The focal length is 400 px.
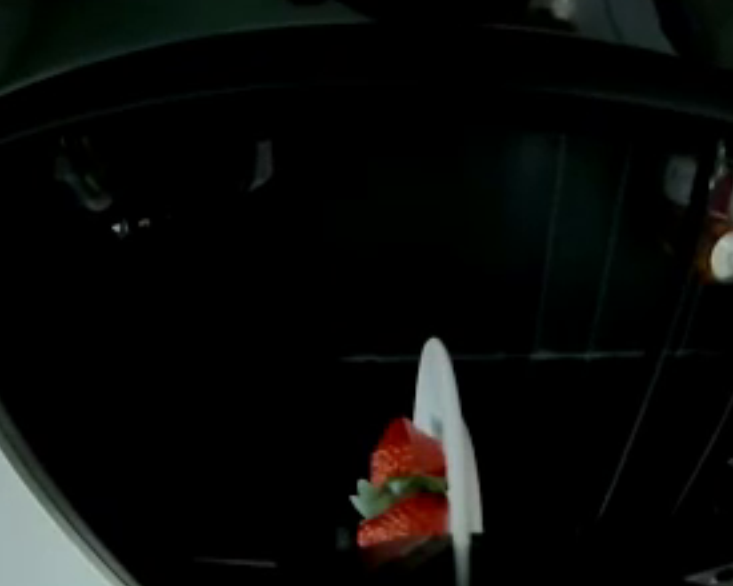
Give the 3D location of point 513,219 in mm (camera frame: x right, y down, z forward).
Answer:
(146, -77, 389)

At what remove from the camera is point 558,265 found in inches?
15.67

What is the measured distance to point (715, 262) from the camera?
29.5cm

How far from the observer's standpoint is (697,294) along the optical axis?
1.265 ft

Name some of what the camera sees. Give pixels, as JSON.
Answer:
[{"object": "plate", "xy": [457, 462]}]

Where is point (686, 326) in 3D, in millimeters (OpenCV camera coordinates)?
(389, 36, 394)

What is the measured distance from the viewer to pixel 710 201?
14.4cm

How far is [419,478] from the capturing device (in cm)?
13.4

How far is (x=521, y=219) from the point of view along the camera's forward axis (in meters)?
0.387

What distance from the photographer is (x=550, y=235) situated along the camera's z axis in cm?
38.6

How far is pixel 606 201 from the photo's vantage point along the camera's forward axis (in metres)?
0.360
